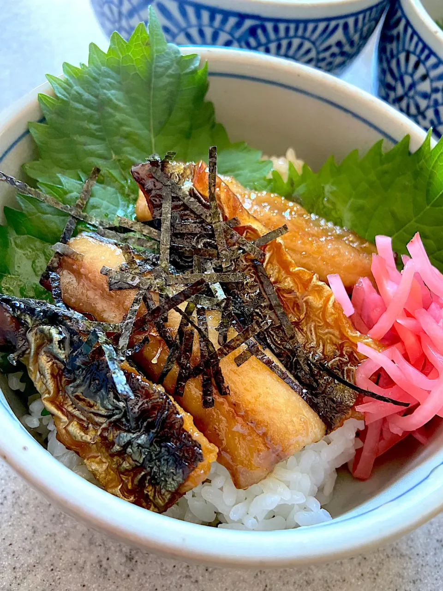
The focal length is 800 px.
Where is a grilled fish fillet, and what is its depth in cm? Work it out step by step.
Location: (231, 416)
Endpoints: (63, 257), (290, 454)
Size in the image = √((290 - 63)² + (454 - 257)²) = 301 px
Physical size ≈ 7.8 cm
Distance = focal length · physical size / size in the image = 800 · 7.8 / 301 = 20.7 cm
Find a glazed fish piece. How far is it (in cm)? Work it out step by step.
Location: (293, 291)
Endpoints: (177, 164), (354, 402)
Size in the image = √((354 - 177)² + (402 - 164)²) = 297 px
Physical size ≈ 8.4 cm
Distance = focal length · physical size / size in the image = 800 · 8.4 / 297 = 22.6 cm
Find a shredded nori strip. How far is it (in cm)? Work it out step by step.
Location: (69, 227)
Endpoints: (44, 286), (96, 166)
Size in the image = √((96 - 44)² + (286 - 166)²) = 131 px
Physical size ≈ 3.8 cm
Distance = focal length · physical size / size in the image = 800 · 3.8 / 131 = 23.2 cm
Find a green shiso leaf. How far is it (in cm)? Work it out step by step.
Location: (132, 114)
Endpoints: (29, 124), (258, 151)
Size in the image = √((258 - 29)² + (151 - 124)²) = 231 px
Physical size ≈ 7.5 cm
Distance = focal length · physical size / size in the image = 800 · 7.5 / 231 = 26.0 cm
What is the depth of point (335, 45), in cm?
28.8
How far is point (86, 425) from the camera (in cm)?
19.9
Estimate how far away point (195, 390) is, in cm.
20.8
